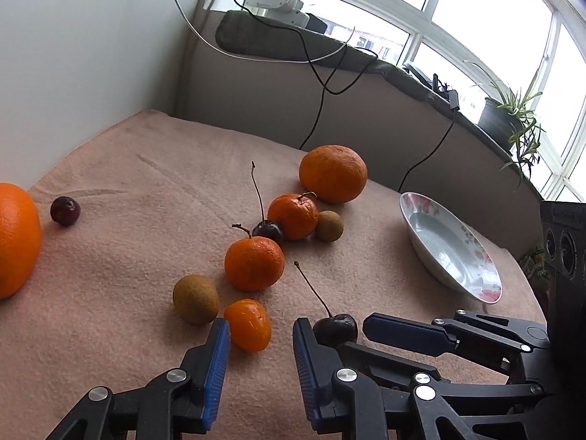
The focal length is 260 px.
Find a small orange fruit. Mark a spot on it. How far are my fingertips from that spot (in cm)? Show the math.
Where the fingertips would meet: at (261, 326), depth ≈ 13.1 cm
Small orange fruit: at (248, 325), depth ≈ 12.8 cm
Forward = object depth − fingertip depth = 12.8 − 13.1 = -0.3 cm
Right of the fingertips ≈ -0.6 cm
Down from the fingertips ≈ -0.1 cm
Total distance = √(forward² + right² + down²) = √((-0.3)² + (-0.6)² + (-0.1)²) = 0.7 cm
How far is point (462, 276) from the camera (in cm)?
25.8
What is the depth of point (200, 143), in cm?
29.0
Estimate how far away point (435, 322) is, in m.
0.130
